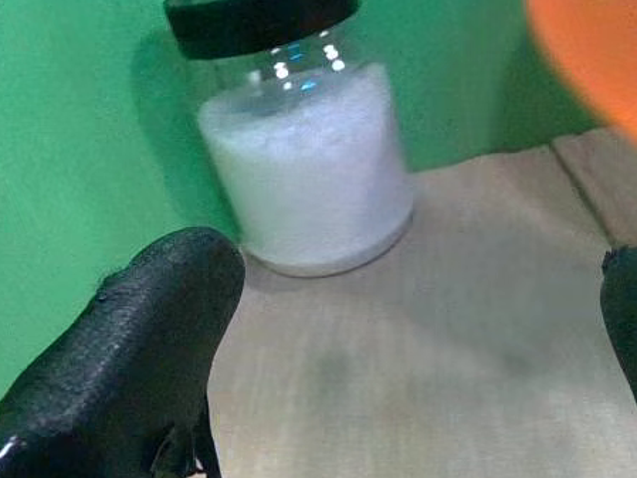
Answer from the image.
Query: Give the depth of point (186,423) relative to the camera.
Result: 84 millimeters, roughly.
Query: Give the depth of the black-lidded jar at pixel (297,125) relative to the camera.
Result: 291 millimeters, roughly.
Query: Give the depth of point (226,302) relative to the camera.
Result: 98 millimeters, roughly.
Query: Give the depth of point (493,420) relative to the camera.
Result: 229 millimeters, roughly.
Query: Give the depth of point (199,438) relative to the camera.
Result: 90 millimeters, roughly.
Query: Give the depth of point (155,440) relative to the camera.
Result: 74 millimeters, roughly.
